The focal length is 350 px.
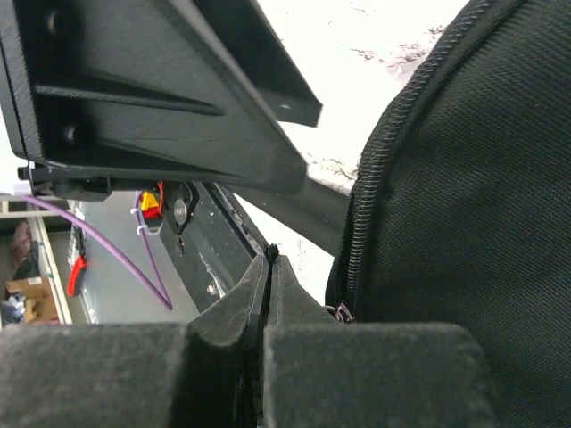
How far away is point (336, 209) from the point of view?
249 mm

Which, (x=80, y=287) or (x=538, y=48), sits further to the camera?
(x=80, y=287)

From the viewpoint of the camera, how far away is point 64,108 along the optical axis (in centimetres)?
10.1

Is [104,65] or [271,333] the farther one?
[104,65]

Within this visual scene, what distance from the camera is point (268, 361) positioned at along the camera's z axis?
0.103 ft

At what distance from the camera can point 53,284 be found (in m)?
2.076

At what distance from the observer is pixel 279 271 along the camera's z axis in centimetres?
11.9

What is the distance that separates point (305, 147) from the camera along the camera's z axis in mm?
272

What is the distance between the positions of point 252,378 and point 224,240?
32.0cm

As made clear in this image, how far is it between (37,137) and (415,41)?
0.197 metres

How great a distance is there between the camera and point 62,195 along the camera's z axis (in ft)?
1.203

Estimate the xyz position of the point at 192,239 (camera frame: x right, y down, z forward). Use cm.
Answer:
(-11.4, 2.7, 41.4)

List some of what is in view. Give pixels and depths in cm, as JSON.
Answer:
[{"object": "zip", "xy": [393, 125], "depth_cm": 12.0}]

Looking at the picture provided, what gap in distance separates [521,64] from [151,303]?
1.704ft

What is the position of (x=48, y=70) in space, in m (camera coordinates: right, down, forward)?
(-0.065, -0.039, 0.093)

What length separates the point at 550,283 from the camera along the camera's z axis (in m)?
0.133

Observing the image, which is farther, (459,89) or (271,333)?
(459,89)

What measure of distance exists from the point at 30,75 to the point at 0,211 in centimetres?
272.7
